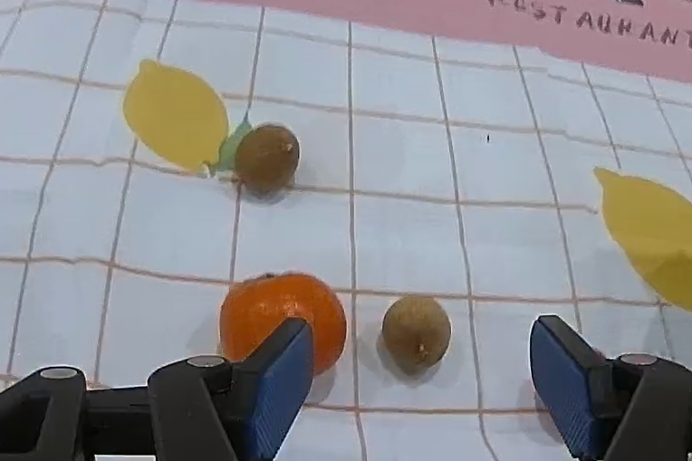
What's the grasp width for the brown fruit seen at (415, 324) (mm)?
Answer:
approx. 25 mm
Can you tell how far the small orange fruit seen at (259, 303) is from the camera (mm)?
Answer:
approx. 212 mm
